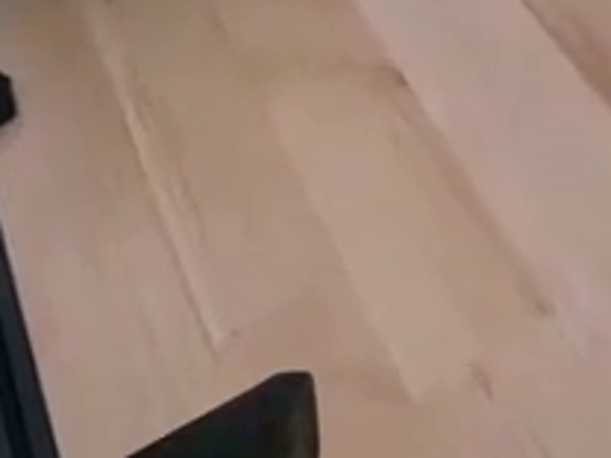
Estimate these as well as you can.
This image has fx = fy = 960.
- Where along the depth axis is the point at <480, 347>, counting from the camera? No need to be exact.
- From where the picture was taken, the point at <480, 347> is about 0.26 metres away.
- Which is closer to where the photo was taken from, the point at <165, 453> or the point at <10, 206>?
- Measured from the camera, the closer of the point at <165, 453> and the point at <10, 206> is the point at <165, 453>.
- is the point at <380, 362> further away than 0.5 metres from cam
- no
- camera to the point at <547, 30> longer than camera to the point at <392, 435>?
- yes
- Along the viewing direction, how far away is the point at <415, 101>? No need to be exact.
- The estimated depth of the point at <415, 101> from the camera is 0.31 metres.
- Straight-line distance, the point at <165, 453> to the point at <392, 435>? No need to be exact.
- The distance from the point at <165, 453> to the point at <392, 435> is 0.18 metres.
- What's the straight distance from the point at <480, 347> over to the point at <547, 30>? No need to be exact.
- The distance from the point at <480, 347> to the point at <547, 30> is 0.11 metres.
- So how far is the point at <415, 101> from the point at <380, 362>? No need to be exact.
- The direct distance between the point at <415, 101> and the point at <380, 362> works out to 0.09 metres.
